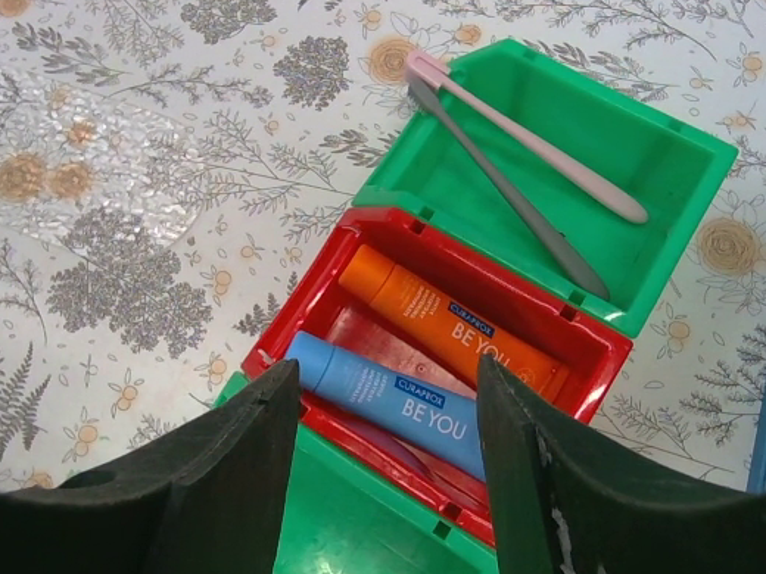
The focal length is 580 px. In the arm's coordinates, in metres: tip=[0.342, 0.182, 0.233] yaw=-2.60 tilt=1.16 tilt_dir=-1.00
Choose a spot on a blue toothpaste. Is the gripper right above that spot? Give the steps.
Blue toothpaste: at (429, 417)
Going straight down, the gripper lands at: (417, 423)
Error right in the image ≈ 0.007 m
Error up in the image ≈ 0.003 m
Image right, in the arm's axes = (cos(yaw), sin(yaw)) = (cos(-2.60), sin(-2.60)) = (-0.857, -0.516)
Image up, in the arm's axes = (-sin(yaw), cos(yaw)) = (0.516, -0.857)
Move = error right × image right + error up × image up = 0.007 × (-0.857, -0.516) + 0.003 × (0.516, -0.857) = (-0.004, -0.006) m
Goal = tip + move = (0.342, 0.182) + (-0.004, -0.006) = (0.338, 0.176) m
Distance to move = √((-0.004)² + (-0.006)²) = 0.007 m
Lined up (within 0.02 m)? 0.007 < 0.02, so yes
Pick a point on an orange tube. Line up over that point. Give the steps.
Orange tube: at (452, 330)
Going straight down, the gripper lands at: (417, 423)
Error right in the image ≈ 0.021 m
Error up in the image ≈ 0.051 m
Image right, in the arm's axes = (cos(yaw), sin(yaw)) = (cos(-2.60), sin(-2.60)) = (-0.857, -0.516)
Image up, in the arm's axes = (-sin(yaw), cos(yaw)) = (0.516, -0.857)
Move = error right × image right + error up × image up = 0.021 × (-0.857, -0.516) + 0.051 × (0.516, -0.857) = (0.008, -0.055) m
Goal = tip + move = (0.342, 0.182) + (0.008, -0.055) = (0.350, 0.127) m
Distance to move = √(0.008² + (-0.055)²) = 0.056 m
Lined up before the move (within 0.02 m)? 0.056 ≥ 0.02, so no
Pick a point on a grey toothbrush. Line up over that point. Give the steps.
Grey toothbrush: at (550, 237)
Going straight down, the gripper lands at: (417, 423)
Error right in the image ≈ 0.082 m
Error up in the image ≈ 0.112 m
Image right, in the arm's axes = (cos(yaw), sin(yaw)) = (cos(-2.60), sin(-2.60)) = (-0.857, -0.516)
Image up, in the arm's axes = (-sin(yaw), cos(yaw)) = (0.516, -0.857)
Move = error right × image right + error up × image up = 0.082 × (-0.857, -0.516) + 0.112 × (0.516, -0.857) = (-0.012, -0.138) m
Goal = tip + move = (0.342, 0.182) + (-0.012, -0.138) = (0.330, 0.044) m
Distance to move = √((-0.012)² + (-0.138)²) = 0.139 m
Lined up before the move (within 0.02 m)? 0.139 ≥ 0.02, so no
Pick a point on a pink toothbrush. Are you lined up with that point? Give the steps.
Pink toothbrush: at (423, 65)
Going straight down, the gripper lands at: (417, 423)
Error right in the image ≈ 0.008 m
Error up in the image ≈ 0.213 m
Image right, in the arm's axes = (cos(yaw), sin(yaw)) = (cos(-2.60), sin(-2.60)) = (-0.857, -0.516)
Image up, in the arm's axes = (-sin(yaw), cos(yaw)) = (0.516, -0.857)
Move = error right × image right + error up × image up = 0.008 × (-0.857, -0.516) + 0.213 × (0.516, -0.857) = (0.103, -0.187) m
Goal = tip + move = (0.342, 0.182) + (0.103, -0.187) = (0.445, -0.005) m
Distance to move = √(0.103² + (-0.187)²) = 0.213 m
Lined up (within 0.02 m)? 0.213 ≥ 0.02, so no
